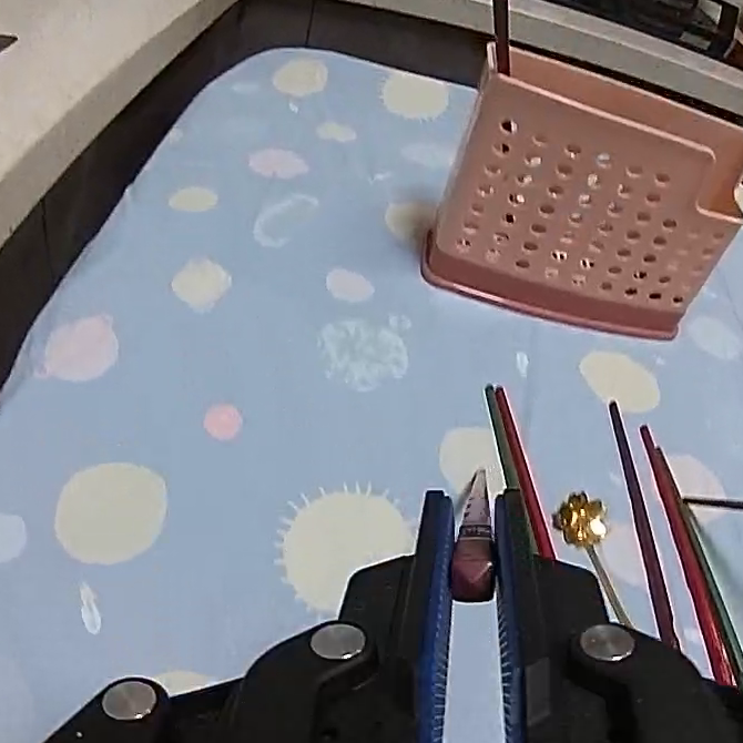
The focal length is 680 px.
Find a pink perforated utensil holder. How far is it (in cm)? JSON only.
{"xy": [591, 194], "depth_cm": 38.6}
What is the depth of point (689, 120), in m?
0.415
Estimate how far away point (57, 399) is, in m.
0.282
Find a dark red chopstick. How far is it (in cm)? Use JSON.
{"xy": [640, 515], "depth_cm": 34.4}
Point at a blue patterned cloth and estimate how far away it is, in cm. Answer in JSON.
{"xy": [227, 419], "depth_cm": 31.0}
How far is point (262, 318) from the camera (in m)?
0.362
